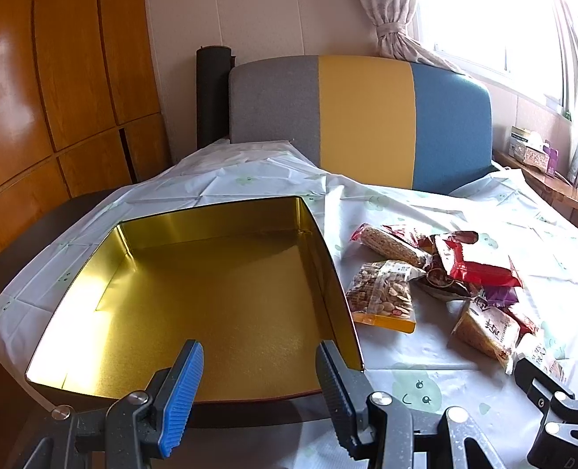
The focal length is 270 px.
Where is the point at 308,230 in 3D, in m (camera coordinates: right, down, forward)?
(0.025, -0.005, 0.345)

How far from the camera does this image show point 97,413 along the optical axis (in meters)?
0.057

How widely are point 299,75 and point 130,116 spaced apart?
804mm

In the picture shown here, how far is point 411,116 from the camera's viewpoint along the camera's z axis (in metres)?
0.915

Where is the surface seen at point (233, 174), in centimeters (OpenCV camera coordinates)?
(-12.4, -14.0, 60.9)

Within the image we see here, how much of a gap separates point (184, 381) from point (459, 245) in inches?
12.04

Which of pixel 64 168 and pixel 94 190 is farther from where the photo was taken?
pixel 94 190

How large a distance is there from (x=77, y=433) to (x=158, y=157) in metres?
1.525

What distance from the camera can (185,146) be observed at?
1.436 meters

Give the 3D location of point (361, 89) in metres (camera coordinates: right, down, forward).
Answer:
(0.291, -0.569, 0.925)

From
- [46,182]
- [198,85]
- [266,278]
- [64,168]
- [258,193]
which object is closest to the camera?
[266,278]

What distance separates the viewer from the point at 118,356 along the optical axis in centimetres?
20.7

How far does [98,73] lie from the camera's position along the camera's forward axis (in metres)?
0.802

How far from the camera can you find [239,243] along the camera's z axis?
0.364 m

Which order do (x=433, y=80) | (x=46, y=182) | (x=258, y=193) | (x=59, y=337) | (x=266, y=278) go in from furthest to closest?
1. (x=433, y=80)
2. (x=46, y=182)
3. (x=258, y=193)
4. (x=266, y=278)
5. (x=59, y=337)

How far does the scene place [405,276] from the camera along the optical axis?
0.250 meters

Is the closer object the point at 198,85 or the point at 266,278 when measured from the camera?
the point at 266,278

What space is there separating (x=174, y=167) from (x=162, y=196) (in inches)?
11.92

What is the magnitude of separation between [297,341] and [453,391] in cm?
15.0

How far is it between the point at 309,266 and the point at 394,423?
259 mm

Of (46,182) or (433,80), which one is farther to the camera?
(433,80)

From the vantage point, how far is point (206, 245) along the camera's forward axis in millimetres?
366

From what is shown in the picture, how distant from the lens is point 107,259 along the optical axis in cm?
30.7
